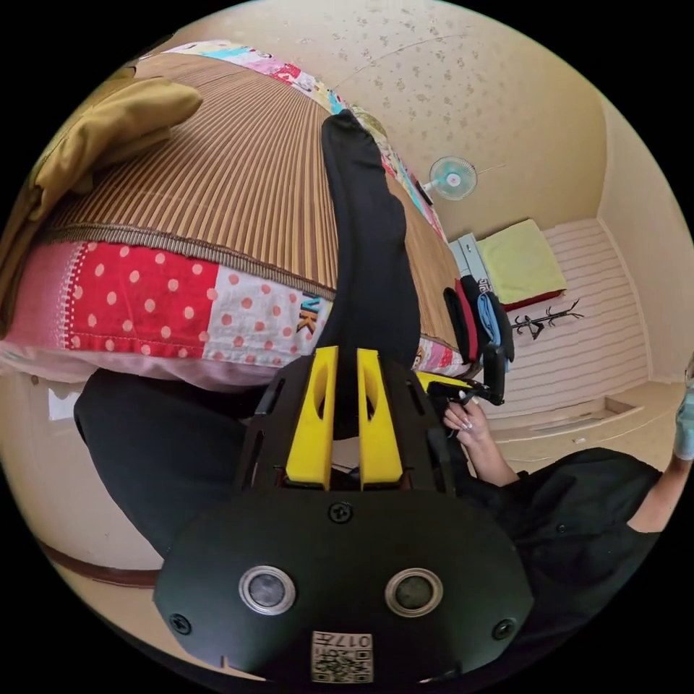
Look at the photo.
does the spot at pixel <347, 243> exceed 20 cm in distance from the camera yes
